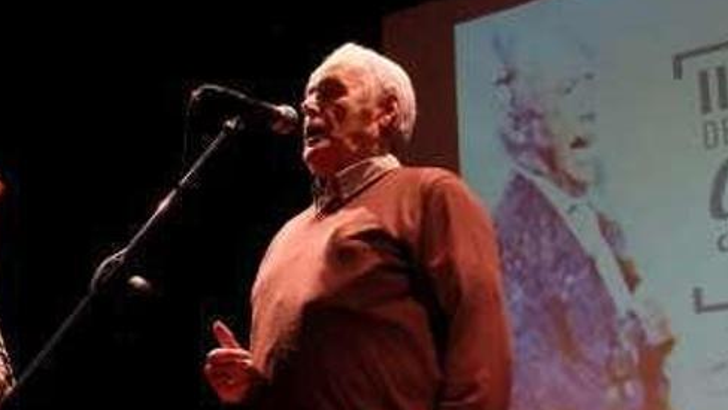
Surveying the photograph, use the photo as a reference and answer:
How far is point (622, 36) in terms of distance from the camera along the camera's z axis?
4.16 metres

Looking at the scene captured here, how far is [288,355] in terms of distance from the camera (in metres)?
2.00

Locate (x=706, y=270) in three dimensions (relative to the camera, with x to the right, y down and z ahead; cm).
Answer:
(94, 18, 384)

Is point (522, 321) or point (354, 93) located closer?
point (354, 93)

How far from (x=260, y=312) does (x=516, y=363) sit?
2.19 meters

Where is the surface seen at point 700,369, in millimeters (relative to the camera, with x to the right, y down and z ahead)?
(916, 448, 3802)

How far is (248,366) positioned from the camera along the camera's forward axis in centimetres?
200

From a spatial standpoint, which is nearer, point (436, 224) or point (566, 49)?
point (436, 224)

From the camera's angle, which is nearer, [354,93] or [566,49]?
[354,93]

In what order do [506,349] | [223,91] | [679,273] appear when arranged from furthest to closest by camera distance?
[679,273] → [223,91] → [506,349]

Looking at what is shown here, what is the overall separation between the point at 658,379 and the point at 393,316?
207 centimetres

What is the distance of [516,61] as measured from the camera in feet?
14.4

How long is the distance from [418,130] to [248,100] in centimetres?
222

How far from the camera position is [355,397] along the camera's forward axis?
194cm

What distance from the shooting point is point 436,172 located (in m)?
2.11

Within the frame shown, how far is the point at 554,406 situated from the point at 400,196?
2164mm

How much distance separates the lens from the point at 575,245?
416 cm

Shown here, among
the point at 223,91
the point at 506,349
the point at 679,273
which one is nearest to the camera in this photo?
the point at 506,349

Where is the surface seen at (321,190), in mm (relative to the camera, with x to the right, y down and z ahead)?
(-69, -24, 2224)

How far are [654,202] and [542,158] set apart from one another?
1.36 ft

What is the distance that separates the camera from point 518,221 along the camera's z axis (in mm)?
4316

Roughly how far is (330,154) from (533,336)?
212 cm

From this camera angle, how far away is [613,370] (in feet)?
13.1
